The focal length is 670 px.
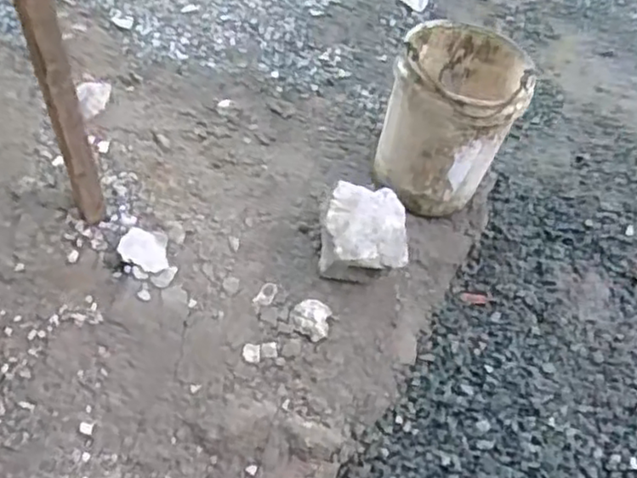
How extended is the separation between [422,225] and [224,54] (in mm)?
703

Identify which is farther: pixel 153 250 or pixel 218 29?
pixel 218 29

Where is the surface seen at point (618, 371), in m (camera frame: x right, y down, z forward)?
(0.648, 0.285, 1.446)

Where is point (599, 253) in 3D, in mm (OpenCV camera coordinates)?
(652, 33, 1557)

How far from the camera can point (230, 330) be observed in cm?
135.6

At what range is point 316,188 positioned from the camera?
156.2cm

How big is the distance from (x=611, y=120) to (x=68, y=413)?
5.485 ft

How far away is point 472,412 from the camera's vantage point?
4.547 feet

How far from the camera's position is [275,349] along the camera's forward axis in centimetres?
137.5

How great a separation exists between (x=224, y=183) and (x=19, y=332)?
0.517m

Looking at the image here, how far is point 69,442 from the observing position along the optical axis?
1235 mm

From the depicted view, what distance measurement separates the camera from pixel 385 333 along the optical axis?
4.824 feet

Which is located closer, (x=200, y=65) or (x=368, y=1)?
(x=200, y=65)

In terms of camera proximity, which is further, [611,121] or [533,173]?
[611,121]

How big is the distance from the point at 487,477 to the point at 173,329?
67.7cm

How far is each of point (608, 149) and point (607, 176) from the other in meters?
0.138

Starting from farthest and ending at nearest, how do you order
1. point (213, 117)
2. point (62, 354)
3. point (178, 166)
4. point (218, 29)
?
point (218, 29) > point (213, 117) > point (178, 166) > point (62, 354)

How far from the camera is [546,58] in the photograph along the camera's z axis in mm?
2075

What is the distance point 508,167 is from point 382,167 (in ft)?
1.426

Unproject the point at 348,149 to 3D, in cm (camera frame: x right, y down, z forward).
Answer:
(7.5, -22.6, 169.1)

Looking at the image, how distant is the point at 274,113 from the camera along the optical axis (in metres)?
1.716

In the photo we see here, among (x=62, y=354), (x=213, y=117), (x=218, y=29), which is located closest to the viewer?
(x=62, y=354)

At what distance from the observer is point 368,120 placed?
1.756m
